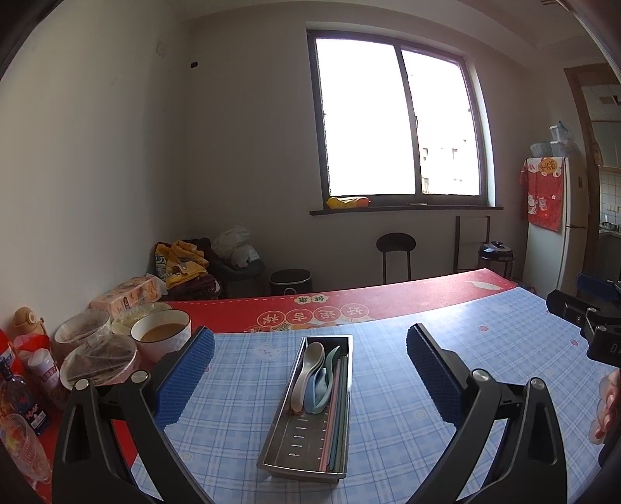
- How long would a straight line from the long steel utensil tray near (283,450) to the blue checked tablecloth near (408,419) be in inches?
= 7.0
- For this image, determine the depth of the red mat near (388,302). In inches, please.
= 24.8
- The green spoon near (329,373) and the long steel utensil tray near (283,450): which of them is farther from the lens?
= green spoon
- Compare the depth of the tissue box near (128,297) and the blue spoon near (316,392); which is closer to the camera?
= blue spoon
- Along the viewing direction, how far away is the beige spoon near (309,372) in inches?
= 14.3
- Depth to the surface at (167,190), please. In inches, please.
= 42.9
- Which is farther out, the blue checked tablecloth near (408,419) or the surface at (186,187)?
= surface at (186,187)
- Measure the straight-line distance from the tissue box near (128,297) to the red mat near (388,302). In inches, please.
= 31.0
